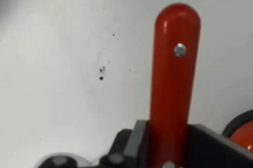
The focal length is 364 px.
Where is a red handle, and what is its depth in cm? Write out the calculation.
Pixel: (176, 72)
Opposite edges: (150, 100), (190, 105)
Size in pixels = √((190 - 150)² + (105 - 100)²) = 40 px
Real size ≈ 1.6 cm
Depth = focal length · real size / size in pixels = 364 · 1.6 / 40 = 14.6 cm
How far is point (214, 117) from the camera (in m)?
0.32
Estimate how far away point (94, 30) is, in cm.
31.2
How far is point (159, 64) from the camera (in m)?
0.14
